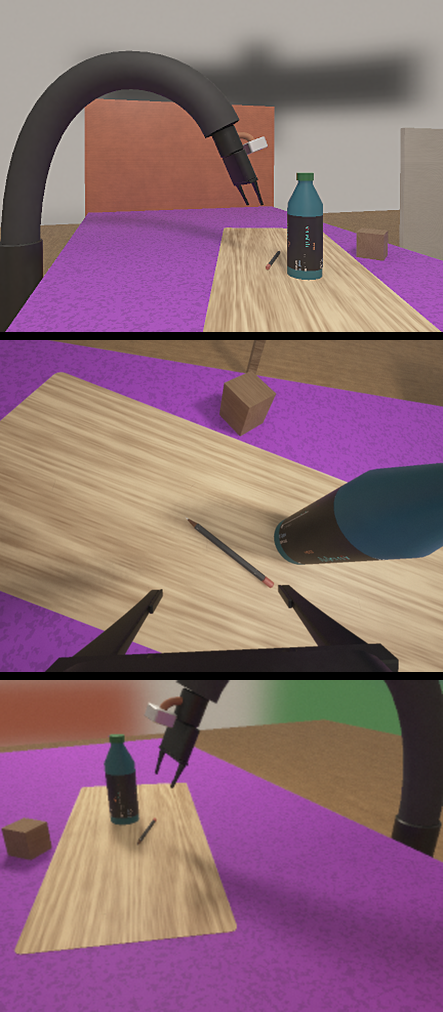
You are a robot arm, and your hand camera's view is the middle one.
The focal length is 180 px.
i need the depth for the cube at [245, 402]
23.4 centimeters
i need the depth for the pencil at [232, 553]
20.8 centimeters
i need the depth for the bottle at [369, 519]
10.6 centimeters
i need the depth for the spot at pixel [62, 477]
21.9 centimeters
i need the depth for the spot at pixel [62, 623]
17.1 centimeters
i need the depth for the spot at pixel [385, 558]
11.6 centimeters
